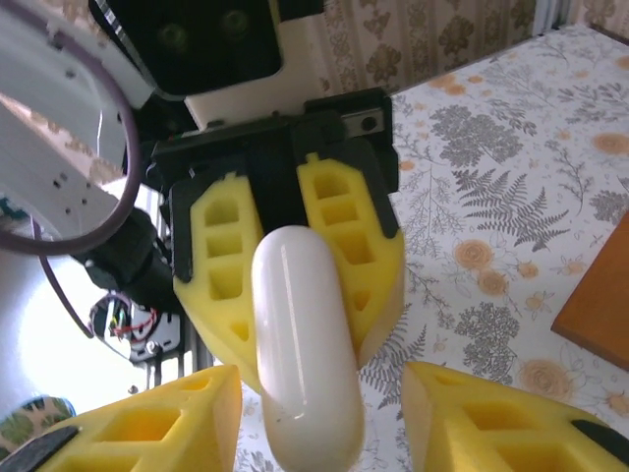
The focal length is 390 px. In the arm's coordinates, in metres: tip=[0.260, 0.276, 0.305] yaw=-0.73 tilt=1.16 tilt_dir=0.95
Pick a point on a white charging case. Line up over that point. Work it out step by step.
White charging case: at (300, 344)
Going straight down, the gripper lands at: (322, 382)
Offset right in the picture ~ -0.001 m
Offset up in the picture ~ 0.003 m
Picture right, in the arm's axes = (cos(yaw), sin(yaw)) = (cos(-0.73), sin(-0.73)) = (0.745, -0.667)
Picture up, in the arm's axes = (-sin(yaw), cos(yaw)) = (0.667, 0.745)
Move = offset right * picture right + offset up * picture up = -0.001 * (0.745, -0.667) + 0.003 * (0.667, 0.745) = (0.001, 0.003) m
Goal = tip + move = (0.260, 0.276) + (0.001, 0.003) = (0.261, 0.279) m
Distance to move = sqrt(0.001**2 + 0.003**2) = 0.003 m
Lined up before the move (within 0.02 m)? 0.003 < 0.02, so yes
